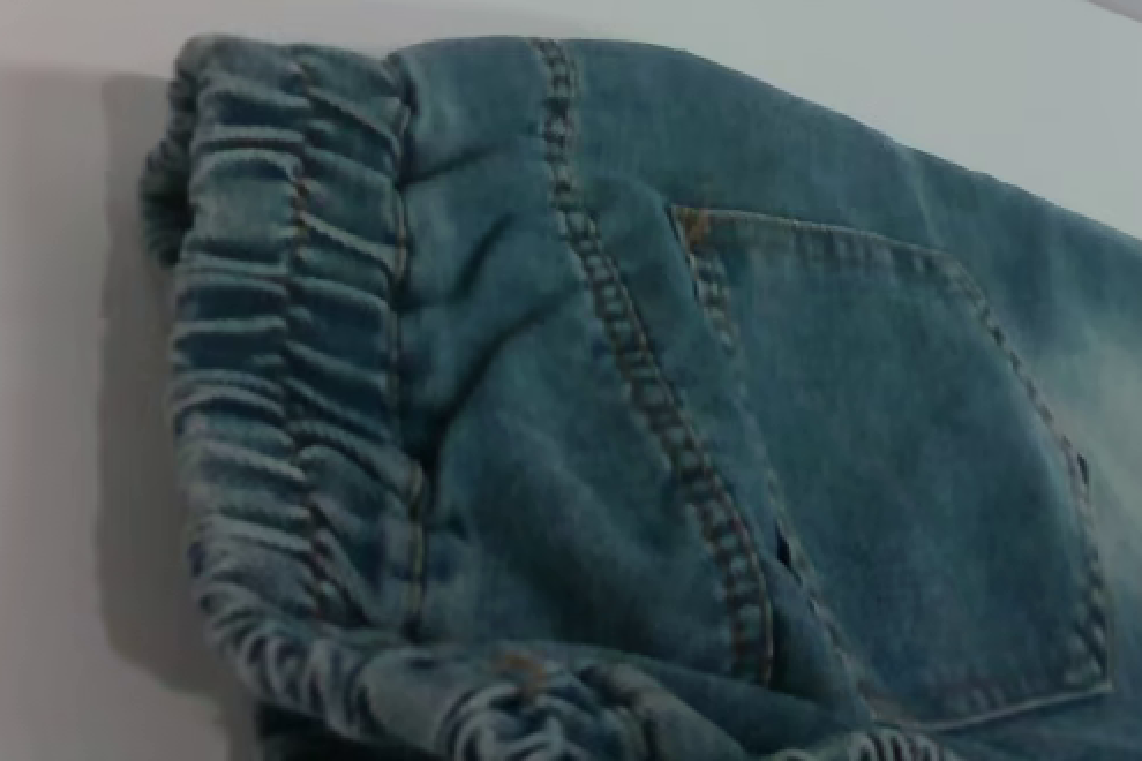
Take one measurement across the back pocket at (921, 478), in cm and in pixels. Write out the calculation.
Actual size ≈ 12.1 cm
Edge pixels: (845, 229), (994, 716)
Apparent size = √((994 − 845)² + (716 − 229)²) = 509 px
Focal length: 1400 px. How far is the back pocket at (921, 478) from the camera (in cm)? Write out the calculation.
Distance = focal length × actual size ÷ apparent size = 1400 × 12.1 ÷ 509 = 33.3 cm
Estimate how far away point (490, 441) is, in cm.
24.9
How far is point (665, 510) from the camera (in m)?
0.257
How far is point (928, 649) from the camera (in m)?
0.316
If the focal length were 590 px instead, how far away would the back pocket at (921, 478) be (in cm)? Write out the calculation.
Distance = focal length × actual size ÷ apparent size = 590 × 12.1 ÷ 509 = 14.0 cm
